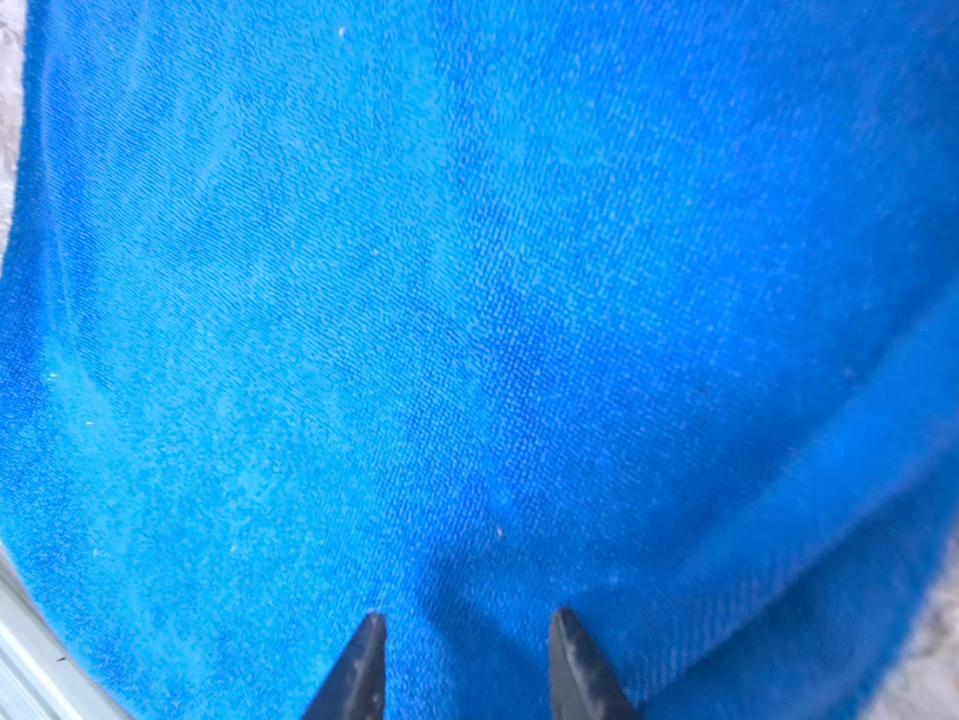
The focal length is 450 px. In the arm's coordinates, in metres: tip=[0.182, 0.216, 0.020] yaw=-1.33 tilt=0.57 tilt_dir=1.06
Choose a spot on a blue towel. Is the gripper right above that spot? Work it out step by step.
Blue towel: pixel (508, 299)
Spot straight below the gripper: (479, 616)
Error right in the image ≈ 0.006 m
Error up in the image ≈ 0.066 m
Image right, in the arm's axes = (cos(yaw), sin(yaw)) = (cos(-1.33), sin(-1.33)) = (0.238, -0.971)
Image up, in the arm's axes = (-sin(yaw), cos(yaw)) = (0.971, 0.238)
Move = error right × image right + error up × image up = 0.006 × (0.238, -0.971) + 0.066 × (0.971, 0.238) = (0.066, 0.010) m
Target = tip + move = (0.182, 0.216) + (0.066, 0.010) = (0.248, 0.226) m
Distance to move = √(0.066² + 0.010²) = 0.067 m
Lined up (within 0.02 m)? 0.067 ≥ 0.02, so no
